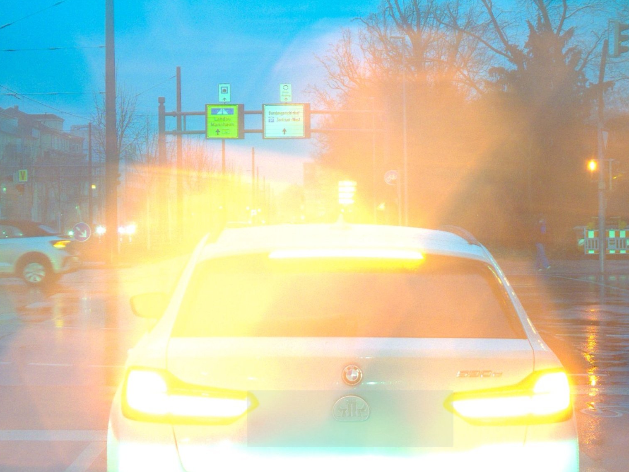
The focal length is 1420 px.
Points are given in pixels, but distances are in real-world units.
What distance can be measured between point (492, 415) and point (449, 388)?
0.56 feet

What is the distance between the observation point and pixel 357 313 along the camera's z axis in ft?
16.1

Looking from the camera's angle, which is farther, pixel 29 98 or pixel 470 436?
pixel 29 98

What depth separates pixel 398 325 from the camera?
4900mm

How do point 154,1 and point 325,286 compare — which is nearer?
point 325,286

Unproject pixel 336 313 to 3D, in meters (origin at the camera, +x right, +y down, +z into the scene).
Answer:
(0.08, 0.27, 4.92)

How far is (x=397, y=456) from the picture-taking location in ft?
16.0

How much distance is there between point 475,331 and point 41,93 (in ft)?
148

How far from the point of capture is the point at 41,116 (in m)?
48.6

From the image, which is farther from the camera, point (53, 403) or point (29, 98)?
point (29, 98)

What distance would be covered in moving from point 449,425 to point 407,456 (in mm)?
178

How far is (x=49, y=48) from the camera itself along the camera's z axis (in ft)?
160

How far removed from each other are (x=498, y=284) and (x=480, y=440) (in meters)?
0.54

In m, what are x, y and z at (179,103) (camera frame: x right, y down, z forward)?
(-6.55, -6.41, 69.01)

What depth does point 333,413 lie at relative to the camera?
486cm

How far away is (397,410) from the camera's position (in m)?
4.87

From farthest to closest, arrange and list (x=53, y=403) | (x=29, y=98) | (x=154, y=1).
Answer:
(x=154, y=1), (x=29, y=98), (x=53, y=403)

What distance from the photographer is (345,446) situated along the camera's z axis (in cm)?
485

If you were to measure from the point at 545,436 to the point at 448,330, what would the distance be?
0.49 m

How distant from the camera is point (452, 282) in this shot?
15.9ft

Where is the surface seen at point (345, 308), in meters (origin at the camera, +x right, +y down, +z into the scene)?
(0.11, 0.25, 4.90)

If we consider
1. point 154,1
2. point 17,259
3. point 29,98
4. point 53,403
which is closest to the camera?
point 53,403

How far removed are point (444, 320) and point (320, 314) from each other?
43 centimetres
